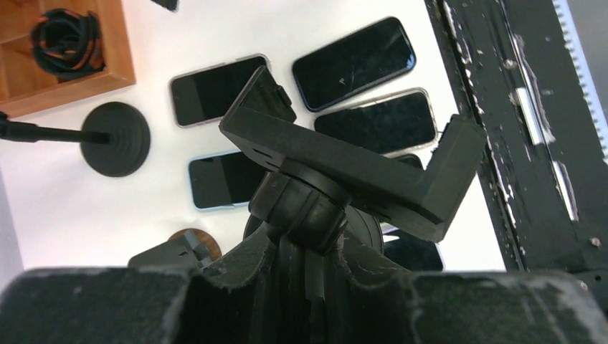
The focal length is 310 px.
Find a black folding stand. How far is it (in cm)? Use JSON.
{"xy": [112, 137], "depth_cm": 44.7}
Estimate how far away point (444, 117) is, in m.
0.386
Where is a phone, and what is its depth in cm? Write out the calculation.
Pixel: (363, 60)
Edges: (298, 88), (408, 40)
Apparent size = √((408 - 298)² + (88 - 40)²) = 120 px
Real size ≈ 15.0 cm
Depth = focal length · real size / apparent size = 310 · 15.0 / 120 = 38.8 cm
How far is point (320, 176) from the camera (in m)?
0.098
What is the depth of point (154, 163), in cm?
45.6
